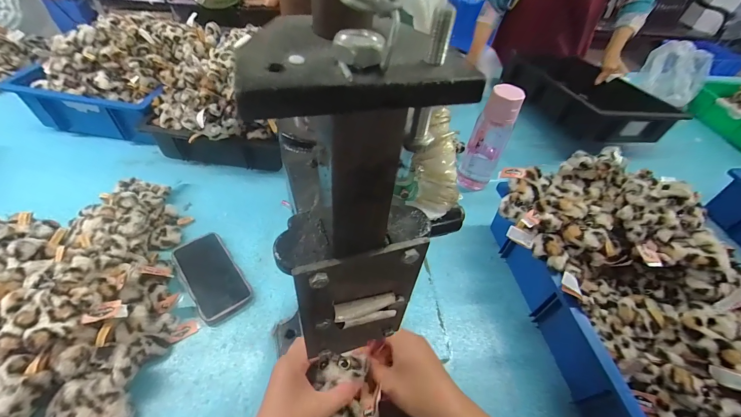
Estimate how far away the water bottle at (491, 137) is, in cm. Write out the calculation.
Opposite edges: (511, 84), (467, 190)
Real size across the view ~ 25.0 cm
Size in the image = sqrt((511 - 467)**2 + (190 - 84)**2) = 115 px
Focal length ~ 310 px
Distance from the camera = focal length * real size / size in the image = 310 * 25.0 / 115 = 67.4 cm
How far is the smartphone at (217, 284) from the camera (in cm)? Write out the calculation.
Opposite edges: (193, 240), (231, 315)
Real size across the view ~ 14.5 cm
Size in the image = sqrt((231 - 193)**2 + (315 - 240)**2) = 84 px
Distance from the camera = focal length * real size / size in the image = 310 * 14.5 / 84 = 53.5 cm
